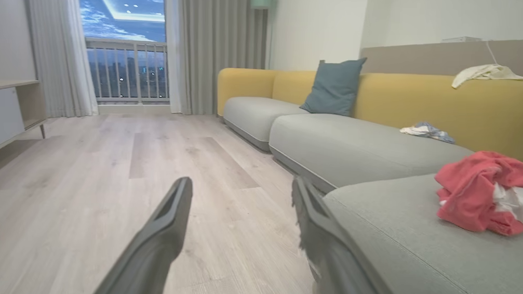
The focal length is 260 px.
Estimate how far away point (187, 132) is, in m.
2.606
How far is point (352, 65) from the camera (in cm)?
187.3
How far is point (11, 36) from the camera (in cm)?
229.6
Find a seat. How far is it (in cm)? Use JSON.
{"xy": [412, 244], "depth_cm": 45.9}
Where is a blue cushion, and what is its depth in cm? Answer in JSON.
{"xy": [334, 87], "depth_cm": 193.7}
